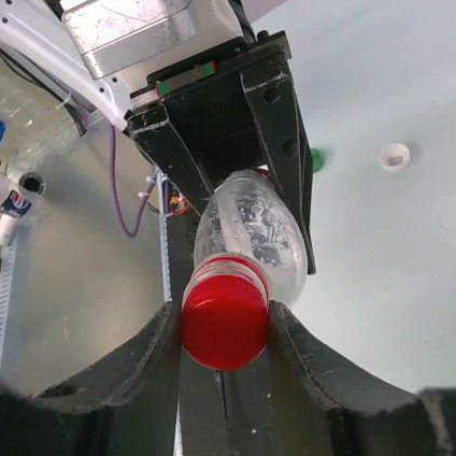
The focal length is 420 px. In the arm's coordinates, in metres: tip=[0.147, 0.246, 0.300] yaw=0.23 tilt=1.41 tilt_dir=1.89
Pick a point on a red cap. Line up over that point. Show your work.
Red cap: pixel (223, 325)
Spot straight below the gripper: (226, 308)
Error right in the picture ≈ 0.002 m
Error up in the picture ≈ -0.010 m
Picture right, in the arm's axes = (cos(yaw), sin(yaw)) = (cos(0.23), sin(0.23)) = (0.974, 0.228)
Picture up, in the arm's axes = (-sin(yaw), cos(yaw)) = (-0.228, 0.974)
Move = error right × picture right + error up × picture up = 0.002 × (0.974, 0.228) + (-0.010) × (-0.228, 0.974) = (0.004, -0.009) m
Goal = tip + move = (0.147, 0.246) + (0.004, -0.009) = (0.151, 0.237) m
Length of the move = √(0.004² + (-0.009)²) = 0.010 m
Lined up before moving (within 0.02 m)? 0.010 < 0.02, so yes
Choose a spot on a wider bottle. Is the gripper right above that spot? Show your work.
Wider bottle: pixel (238, 253)
Spot straight below the gripper: (226, 308)
Error right in the picture ≈ -0.001 m
Error up in the picture ≈ 0.028 m
Picture right, in the arm's axes = (cos(yaw), sin(yaw)) = (cos(0.23), sin(0.23)) = (0.974, 0.228)
Picture up, in the arm's axes = (-sin(yaw), cos(yaw)) = (-0.228, 0.974)
Move = error right × picture right + error up × picture up = -0.001 × (0.974, 0.228) + 0.028 × (-0.228, 0.974) = (-0.007, 0.027) m
Goal = tip + move = (0.147, 0.246) + (-0.007, 0.027) = (0.140, 0.273) m
Length of the move = √((-0.007)² + 0.027²) = 0.028 m
Lined up (within 0.02 m)? 0.028 ≥ 0.02, so no
